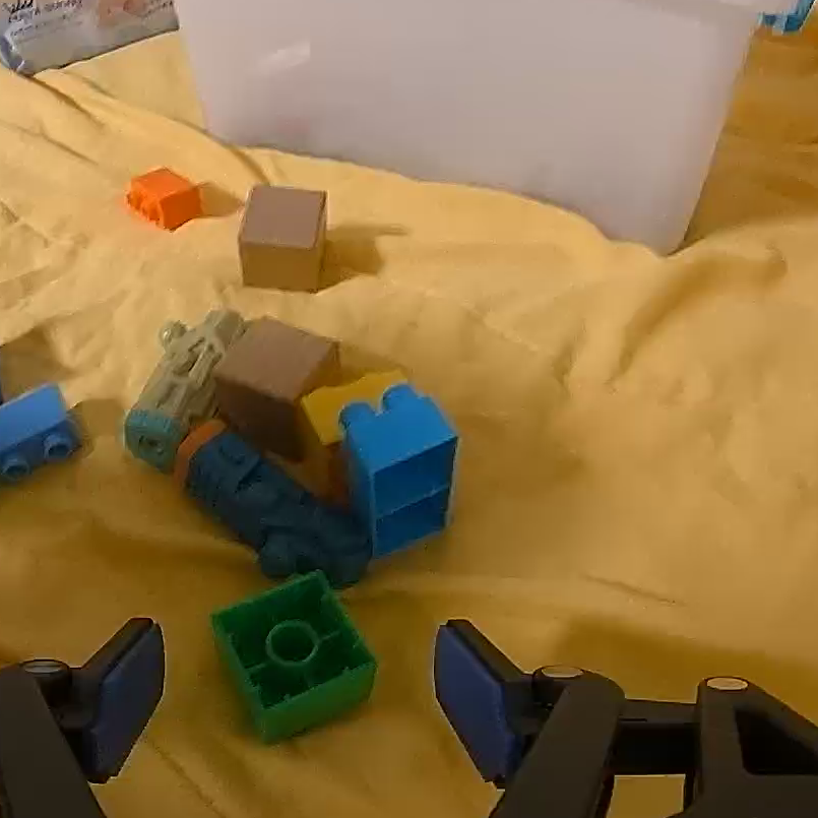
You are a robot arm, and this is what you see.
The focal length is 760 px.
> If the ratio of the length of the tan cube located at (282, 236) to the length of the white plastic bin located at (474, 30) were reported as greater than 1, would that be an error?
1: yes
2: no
1: yes
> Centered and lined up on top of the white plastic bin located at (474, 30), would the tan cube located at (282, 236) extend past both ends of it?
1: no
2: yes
1: no
